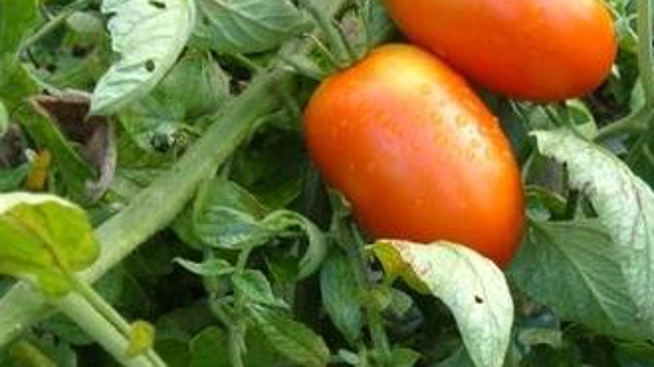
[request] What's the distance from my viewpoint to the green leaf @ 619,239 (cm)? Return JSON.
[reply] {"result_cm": 79.4}
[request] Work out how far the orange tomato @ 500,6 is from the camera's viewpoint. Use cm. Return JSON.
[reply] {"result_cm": 83.4}
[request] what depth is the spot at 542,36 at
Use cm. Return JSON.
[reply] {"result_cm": 83.6}
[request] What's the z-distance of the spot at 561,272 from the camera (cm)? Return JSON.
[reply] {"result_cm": 85.6}
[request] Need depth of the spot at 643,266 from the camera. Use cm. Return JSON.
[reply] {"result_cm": 79.9}
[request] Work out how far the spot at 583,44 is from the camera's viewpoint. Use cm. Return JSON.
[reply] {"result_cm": 84.4}
